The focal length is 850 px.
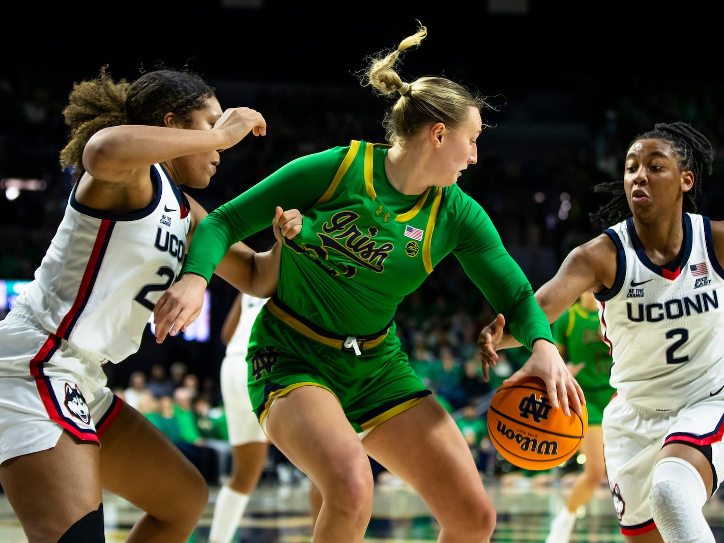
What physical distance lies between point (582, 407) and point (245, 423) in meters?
2.90

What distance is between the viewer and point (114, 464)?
309 centimetres

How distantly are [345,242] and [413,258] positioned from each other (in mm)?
274

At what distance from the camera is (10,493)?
264 cm

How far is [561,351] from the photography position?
285 inches

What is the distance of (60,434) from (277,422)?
76 centimetres

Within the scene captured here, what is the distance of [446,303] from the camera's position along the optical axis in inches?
620

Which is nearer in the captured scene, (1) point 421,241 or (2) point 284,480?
(1) point 421,241

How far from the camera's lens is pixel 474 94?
11.5 feet

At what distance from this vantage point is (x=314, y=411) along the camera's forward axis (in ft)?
9.91

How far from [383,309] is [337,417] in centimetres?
52

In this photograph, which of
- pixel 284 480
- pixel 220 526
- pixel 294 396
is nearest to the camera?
pixel 294 396

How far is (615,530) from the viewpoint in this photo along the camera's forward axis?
22.8 ft

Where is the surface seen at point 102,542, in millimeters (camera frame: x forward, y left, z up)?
(2712, 828, -862)

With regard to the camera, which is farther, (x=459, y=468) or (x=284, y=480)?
(x=284, y=480)

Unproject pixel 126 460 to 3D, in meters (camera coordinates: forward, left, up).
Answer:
(3.08, 0.85, -0.69)

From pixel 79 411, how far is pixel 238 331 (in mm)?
3278

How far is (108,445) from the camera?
10.1 ft

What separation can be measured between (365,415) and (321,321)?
398 mm

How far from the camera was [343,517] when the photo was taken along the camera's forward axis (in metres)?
2.85

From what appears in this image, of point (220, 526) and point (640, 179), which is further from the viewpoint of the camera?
point (220, 526)

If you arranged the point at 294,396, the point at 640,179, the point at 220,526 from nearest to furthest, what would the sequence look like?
1. the point at 294,396
2. the point at 640,179
3. the point at 220,526

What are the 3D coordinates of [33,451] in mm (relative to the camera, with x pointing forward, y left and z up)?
(2653, 1024, -561)
